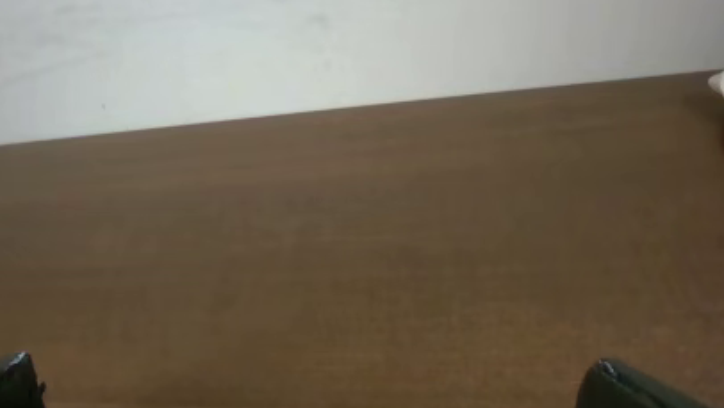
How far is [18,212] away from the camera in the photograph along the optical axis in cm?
52.1

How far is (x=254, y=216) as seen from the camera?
18.32 inches

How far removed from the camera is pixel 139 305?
0.389 m

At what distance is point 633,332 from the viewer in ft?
1.074

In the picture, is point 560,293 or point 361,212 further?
point 361,212

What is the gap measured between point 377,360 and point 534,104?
350 millimetres

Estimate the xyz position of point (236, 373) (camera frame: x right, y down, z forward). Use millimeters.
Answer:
(-72, 96, 330)

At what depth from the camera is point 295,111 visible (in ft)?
1.997

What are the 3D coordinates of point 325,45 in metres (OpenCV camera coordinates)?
(-0.037, -0.158, 0.568)

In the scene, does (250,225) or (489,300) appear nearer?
(489,300)

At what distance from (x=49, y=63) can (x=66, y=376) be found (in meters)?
0.390

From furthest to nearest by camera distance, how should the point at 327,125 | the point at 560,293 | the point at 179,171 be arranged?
the point at 327,125
the point at 179,171
the point at 560,293

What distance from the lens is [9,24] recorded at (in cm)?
56.4

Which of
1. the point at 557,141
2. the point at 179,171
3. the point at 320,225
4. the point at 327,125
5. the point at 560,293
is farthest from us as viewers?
the point at 327,125

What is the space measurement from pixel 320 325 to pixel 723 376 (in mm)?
208

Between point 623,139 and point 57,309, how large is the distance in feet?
1.516

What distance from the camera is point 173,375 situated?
1.092 ft

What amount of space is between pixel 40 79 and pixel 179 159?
192 millimetres

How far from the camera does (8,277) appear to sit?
436mm

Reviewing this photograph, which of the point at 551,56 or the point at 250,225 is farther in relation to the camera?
the point at 551,56

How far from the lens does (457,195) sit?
460 mm

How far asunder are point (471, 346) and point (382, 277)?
0.080 meters

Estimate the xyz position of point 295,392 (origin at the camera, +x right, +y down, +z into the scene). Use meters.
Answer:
(-0.037, 0.101, 0.315)
